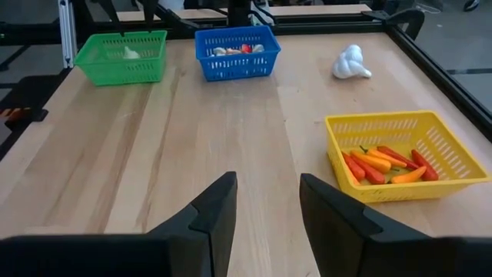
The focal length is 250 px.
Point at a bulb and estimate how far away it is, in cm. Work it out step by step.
Position in the image: (350, 63)
Endpoints: (351, 44), (352, 76)
Size in pixels = sqrt((352 - 351)^2 + (76 - 44)^2) = 32 px
True size: about 6.0 cm
Distance = focal length * true size / size in pixels = 250 * 6.0 / 32 = 46.9 cm
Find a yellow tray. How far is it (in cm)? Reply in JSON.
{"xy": [400, 154], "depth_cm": 34.8}
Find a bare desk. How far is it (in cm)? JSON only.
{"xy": [192, 154], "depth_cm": 36.0}
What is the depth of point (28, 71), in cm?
200.7
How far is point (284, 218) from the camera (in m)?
0.292
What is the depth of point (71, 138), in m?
0.383
